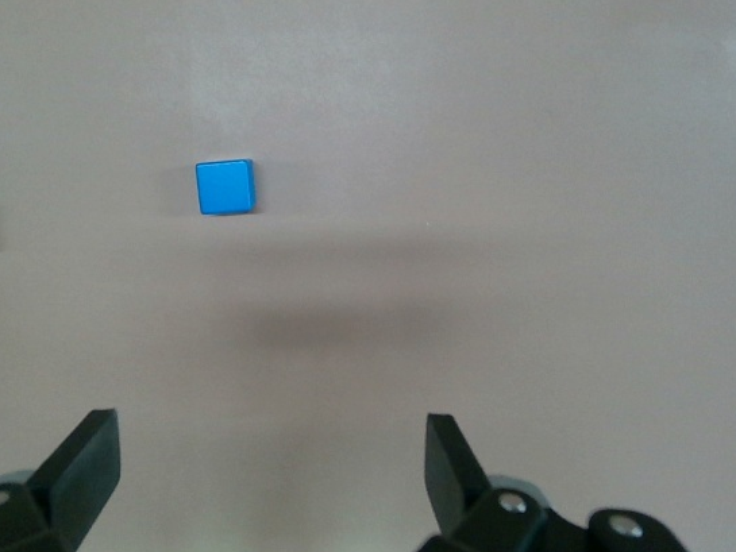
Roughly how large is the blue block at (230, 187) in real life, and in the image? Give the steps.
Actual span ≈ 5.2 cm
Opposite edges: (199, 190), (252, 185)
Apparent span = √((252 - 199)² + (190 - 185)²) = 53 px
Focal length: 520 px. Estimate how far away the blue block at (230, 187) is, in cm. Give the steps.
Depth = focal length × actual span / apparent span = 520 × 5.2 / 53 = 51.0 cm
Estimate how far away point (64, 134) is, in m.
0.541
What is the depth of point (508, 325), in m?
0.575
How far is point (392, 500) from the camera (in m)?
0.610
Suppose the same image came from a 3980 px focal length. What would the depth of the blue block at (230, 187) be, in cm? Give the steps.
Depth = focal length × actual span / apparent span = 3980 × 5.2 / 53 = 390.5 cm
